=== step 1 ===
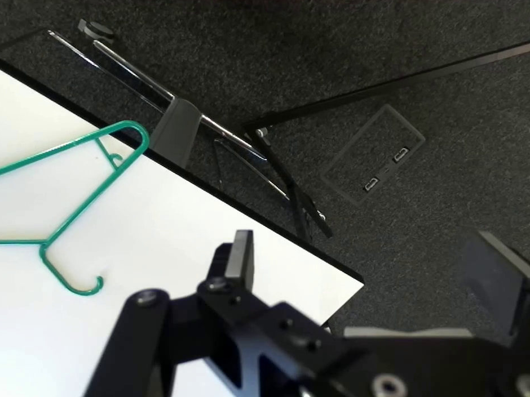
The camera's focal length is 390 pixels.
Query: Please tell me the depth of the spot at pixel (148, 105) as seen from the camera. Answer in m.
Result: 1.23
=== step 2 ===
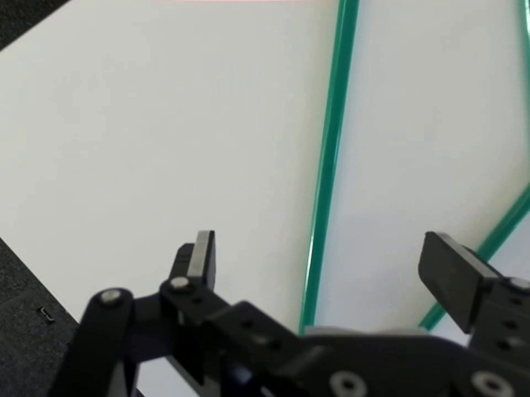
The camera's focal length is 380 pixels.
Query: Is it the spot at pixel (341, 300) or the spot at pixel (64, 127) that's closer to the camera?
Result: spot at pixel (64, 127)
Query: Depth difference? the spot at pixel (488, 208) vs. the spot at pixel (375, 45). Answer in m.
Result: 0.03
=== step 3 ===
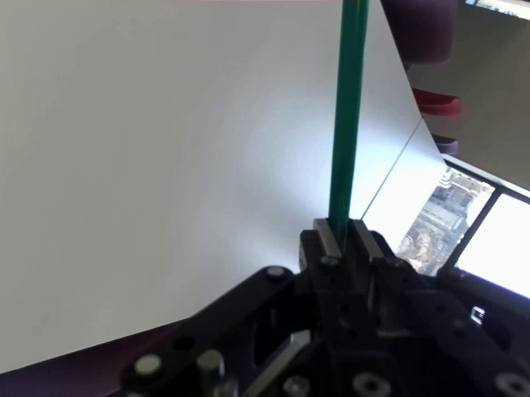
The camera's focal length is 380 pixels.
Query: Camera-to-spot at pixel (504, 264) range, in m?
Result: 3.14
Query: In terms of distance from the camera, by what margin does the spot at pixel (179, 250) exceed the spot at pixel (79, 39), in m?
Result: 0.31
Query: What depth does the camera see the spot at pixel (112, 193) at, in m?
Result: 0.47
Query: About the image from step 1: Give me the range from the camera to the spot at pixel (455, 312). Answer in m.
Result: 1.73
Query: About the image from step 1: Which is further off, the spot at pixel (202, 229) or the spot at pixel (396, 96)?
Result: spot at pixel (396, 96)
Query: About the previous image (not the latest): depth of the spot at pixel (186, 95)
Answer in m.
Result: 0.19
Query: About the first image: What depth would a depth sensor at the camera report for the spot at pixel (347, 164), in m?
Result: 1.36
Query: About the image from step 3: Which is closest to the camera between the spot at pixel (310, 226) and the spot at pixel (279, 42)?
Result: spot at pixel (279, 42)
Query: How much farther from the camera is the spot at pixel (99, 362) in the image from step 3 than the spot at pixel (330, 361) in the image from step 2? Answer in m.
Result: 0.56
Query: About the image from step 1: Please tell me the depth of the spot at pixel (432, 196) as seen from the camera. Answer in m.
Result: 1.44
